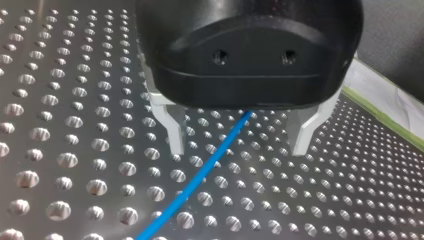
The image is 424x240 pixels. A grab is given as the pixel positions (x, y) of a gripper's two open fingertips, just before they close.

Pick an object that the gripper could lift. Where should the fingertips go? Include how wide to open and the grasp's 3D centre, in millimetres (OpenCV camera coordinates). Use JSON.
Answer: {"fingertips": [[198, 138], [239, 170]], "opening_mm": 33, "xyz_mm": [2, 16, 188]}

